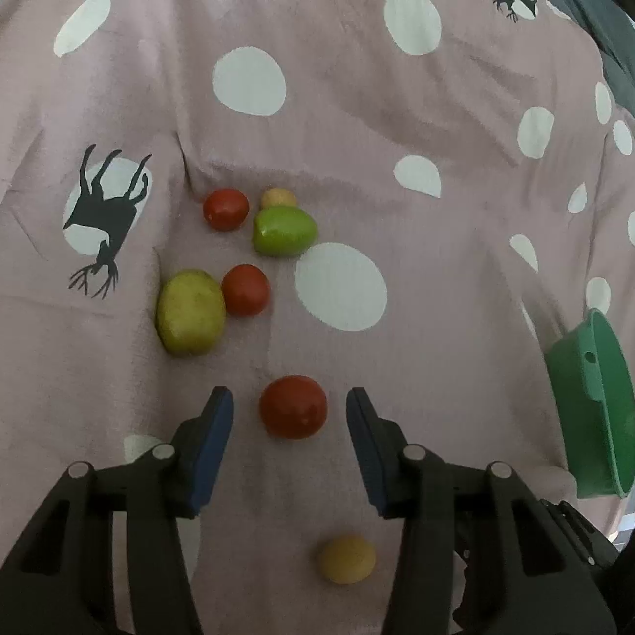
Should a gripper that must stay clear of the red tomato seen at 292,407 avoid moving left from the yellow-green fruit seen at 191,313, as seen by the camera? no
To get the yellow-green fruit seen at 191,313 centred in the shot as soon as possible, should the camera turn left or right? left
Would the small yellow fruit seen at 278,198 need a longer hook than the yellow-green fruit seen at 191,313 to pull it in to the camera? yes
